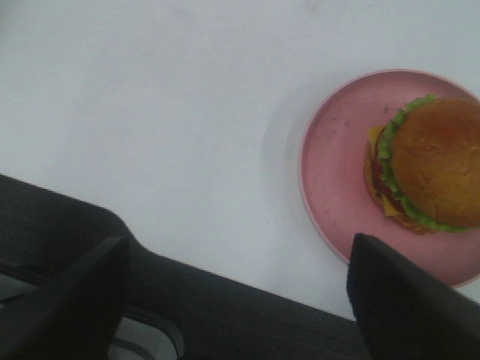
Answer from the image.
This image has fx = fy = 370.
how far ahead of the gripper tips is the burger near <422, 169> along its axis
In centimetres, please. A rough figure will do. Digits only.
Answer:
16
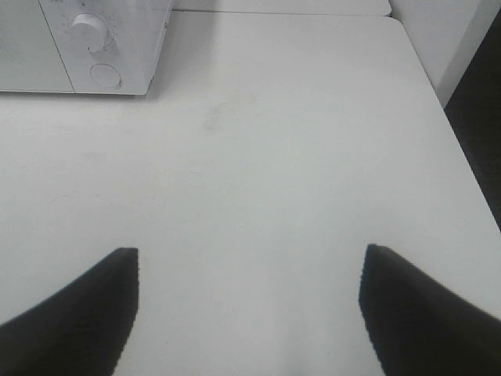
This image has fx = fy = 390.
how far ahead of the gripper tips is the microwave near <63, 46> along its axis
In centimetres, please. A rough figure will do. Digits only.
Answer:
38
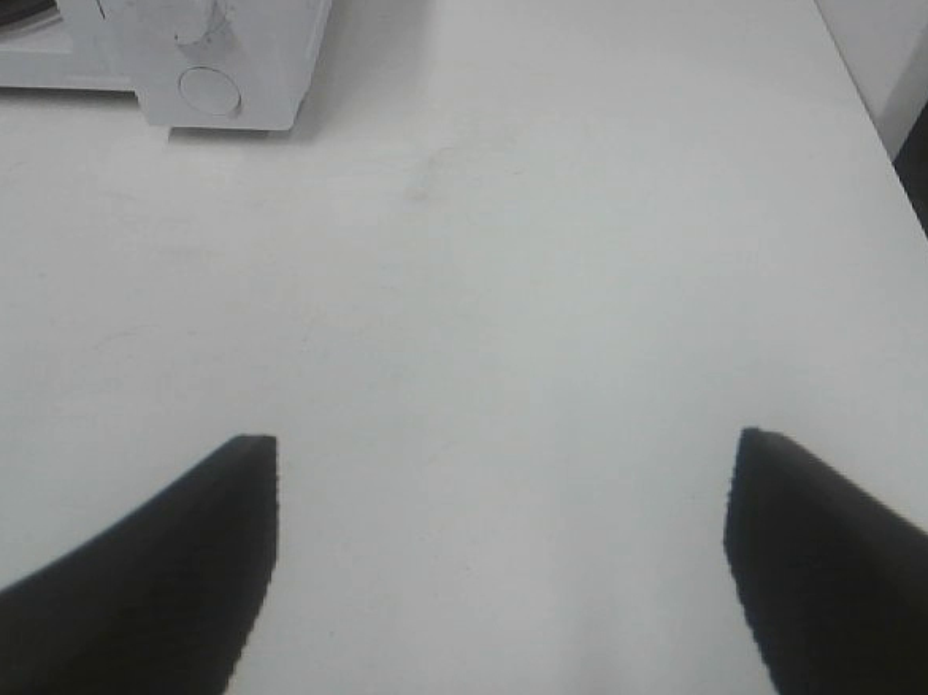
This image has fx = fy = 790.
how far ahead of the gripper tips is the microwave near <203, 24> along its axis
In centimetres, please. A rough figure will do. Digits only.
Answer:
36
